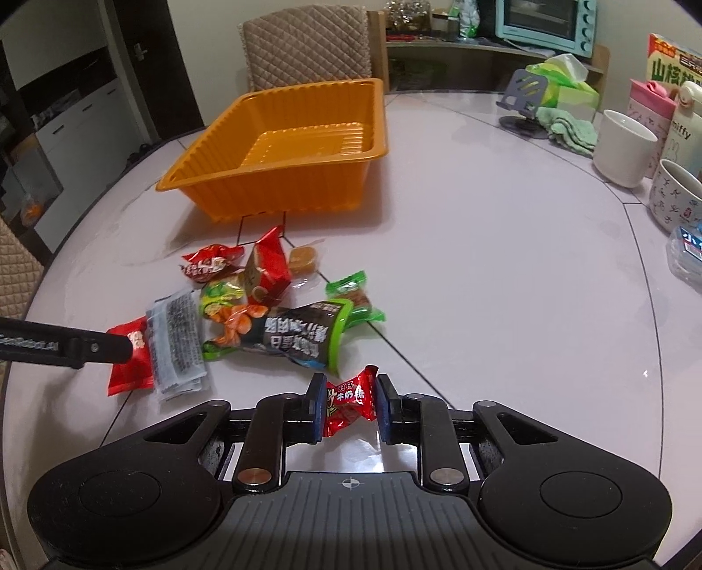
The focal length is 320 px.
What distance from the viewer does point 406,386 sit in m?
0.19

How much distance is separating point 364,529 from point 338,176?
262mm

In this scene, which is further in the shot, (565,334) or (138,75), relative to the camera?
(138,75)

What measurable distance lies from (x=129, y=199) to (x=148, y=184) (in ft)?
0.13

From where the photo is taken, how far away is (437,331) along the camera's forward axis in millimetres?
213

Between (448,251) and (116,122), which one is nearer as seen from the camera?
(448,251)

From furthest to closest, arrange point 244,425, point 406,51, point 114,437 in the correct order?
point 406,51 > point 114,437 > point 244,425

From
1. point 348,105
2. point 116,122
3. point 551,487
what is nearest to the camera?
point 551,487

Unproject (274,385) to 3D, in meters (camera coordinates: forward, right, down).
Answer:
(0.202, -0.048, 0.053)

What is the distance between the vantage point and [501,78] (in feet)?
3.31

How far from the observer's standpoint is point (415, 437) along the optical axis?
91mm

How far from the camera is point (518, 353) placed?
196 millimetres

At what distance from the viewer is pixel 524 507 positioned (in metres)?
0.04

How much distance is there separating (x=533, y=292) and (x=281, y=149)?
0.35m

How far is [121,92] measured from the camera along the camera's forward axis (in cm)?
189.2

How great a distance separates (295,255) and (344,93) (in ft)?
1.01

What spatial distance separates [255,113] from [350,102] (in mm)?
144

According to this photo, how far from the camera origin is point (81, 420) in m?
0.19

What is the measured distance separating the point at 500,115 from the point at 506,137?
0.10m

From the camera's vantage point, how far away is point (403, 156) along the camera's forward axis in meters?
0.36

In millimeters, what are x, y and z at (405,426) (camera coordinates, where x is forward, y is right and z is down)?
(91, 16, 36)

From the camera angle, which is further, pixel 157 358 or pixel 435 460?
pixel 157 358

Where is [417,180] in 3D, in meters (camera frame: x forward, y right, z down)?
(0.324, 0.070, -0.129)
